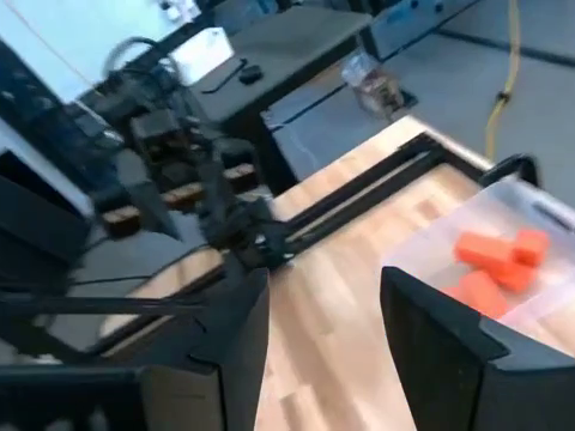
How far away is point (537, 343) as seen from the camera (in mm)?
63

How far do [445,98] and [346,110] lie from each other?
2.164 feet

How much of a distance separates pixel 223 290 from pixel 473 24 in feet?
10.36

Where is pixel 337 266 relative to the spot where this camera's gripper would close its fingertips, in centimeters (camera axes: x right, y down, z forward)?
(6.8, 6.3, 51.6)

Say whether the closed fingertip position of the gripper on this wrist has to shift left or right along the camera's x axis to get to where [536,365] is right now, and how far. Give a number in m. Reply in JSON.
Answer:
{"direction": "right", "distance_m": 0.024}

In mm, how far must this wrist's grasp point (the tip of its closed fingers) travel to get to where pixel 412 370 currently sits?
33

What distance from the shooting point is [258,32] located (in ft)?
4.23

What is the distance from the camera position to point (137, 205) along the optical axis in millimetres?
433

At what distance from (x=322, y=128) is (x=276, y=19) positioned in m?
1.44

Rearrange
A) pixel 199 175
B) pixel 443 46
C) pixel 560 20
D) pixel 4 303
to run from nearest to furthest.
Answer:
1. pixel 199 175
2. pixel 4 303
3. pixel 560 20
4. pixel 443 46

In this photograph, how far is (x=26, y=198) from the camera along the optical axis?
291.5cm

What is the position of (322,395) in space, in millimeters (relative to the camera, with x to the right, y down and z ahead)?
(44, 226, 483)

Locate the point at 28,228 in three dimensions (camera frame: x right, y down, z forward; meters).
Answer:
(-1.830, 0.089, 2.740)

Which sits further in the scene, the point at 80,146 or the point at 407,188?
the point at 80,146

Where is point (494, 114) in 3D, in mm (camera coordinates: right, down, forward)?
(1138, -557, 2106)

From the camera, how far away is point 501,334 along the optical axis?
66mm

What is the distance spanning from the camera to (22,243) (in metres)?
2.66

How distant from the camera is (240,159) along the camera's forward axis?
18.23 inches

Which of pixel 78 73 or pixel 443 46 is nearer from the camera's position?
pixel 78 73

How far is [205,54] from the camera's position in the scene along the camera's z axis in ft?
3.83

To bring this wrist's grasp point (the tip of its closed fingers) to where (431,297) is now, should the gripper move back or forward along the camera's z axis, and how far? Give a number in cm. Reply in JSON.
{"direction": "back", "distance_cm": 2.6}

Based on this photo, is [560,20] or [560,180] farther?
[560,20]

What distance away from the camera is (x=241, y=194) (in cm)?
48.1

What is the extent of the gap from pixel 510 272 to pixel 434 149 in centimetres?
30.0

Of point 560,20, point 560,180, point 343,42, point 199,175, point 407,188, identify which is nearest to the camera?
point 199,175

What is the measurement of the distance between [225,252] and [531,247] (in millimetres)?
488

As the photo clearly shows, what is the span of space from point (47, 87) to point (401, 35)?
2848 millimetres
